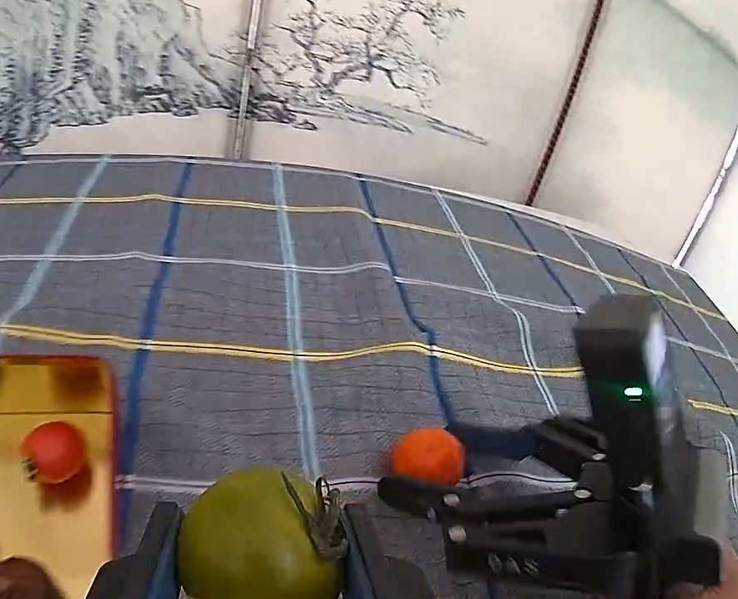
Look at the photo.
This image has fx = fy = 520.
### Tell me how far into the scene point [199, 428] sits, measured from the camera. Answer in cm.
27.8

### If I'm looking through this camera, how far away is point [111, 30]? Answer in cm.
54.8

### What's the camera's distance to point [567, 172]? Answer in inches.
33.7

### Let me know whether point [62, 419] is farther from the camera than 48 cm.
no

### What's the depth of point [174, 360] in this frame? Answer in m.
0.315

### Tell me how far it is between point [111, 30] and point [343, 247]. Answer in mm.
435

